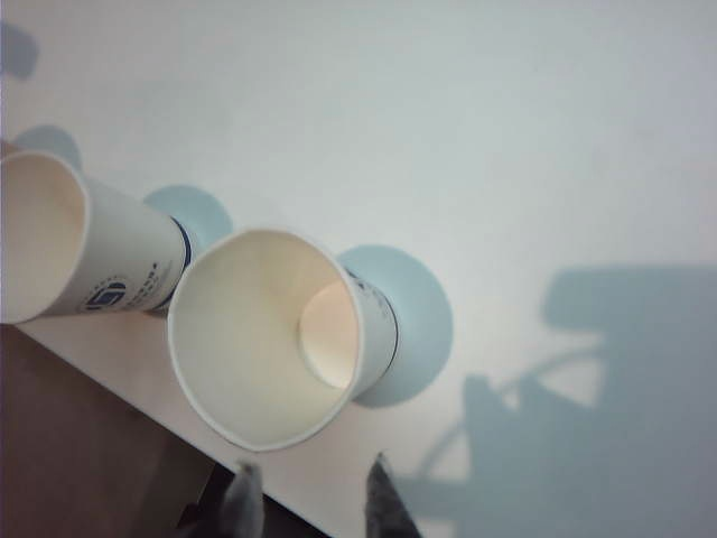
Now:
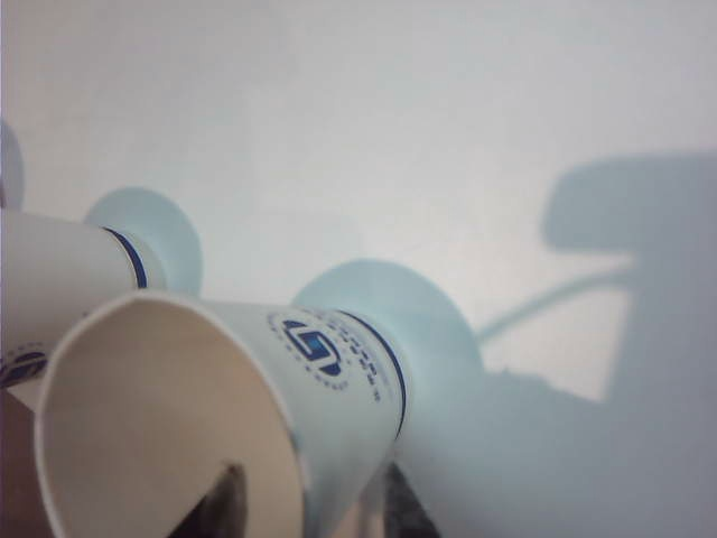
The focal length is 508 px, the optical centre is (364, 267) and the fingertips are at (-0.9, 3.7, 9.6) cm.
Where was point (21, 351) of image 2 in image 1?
[113, 280]
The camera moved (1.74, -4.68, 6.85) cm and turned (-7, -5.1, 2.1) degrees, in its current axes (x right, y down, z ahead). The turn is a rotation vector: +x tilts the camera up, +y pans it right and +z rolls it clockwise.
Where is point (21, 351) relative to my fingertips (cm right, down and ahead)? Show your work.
Same point in image 1: (113, 280)
Lens distortion: small
Without the rotation = (113, 280) rotated by (7, 5.1, -2.1) degrees = (166, 227)
Shift in x = 166 - 21 = 145 px
Pixels from centre = 166 - 364 = -198 px
Depth = (focal length · move right - pixels from centre · move ahead) / shift = (508 · 1.74 - (-198) · 6.85) / 145 = (883.92 - (-1356.3)) / 145 = 2240.22 / 145 = 15.4 cm
Right of the camera = (x - centre x) · depth / focal length = (21 - 364) · 15.4 / 508 = -10.4 cm
Down from the camera = (y - centre y) · depth / focal length = (351 - 267) · 15.4 / 508 = 2.5 cm
Offset = (right, down, depth) - fingertips = (-10.4, 2.5, 15.4) - (-0.9, 3.7, 9.6) = (-9.5, -1.2, 5.8) cm
Would closing now pinch that exact spot? no
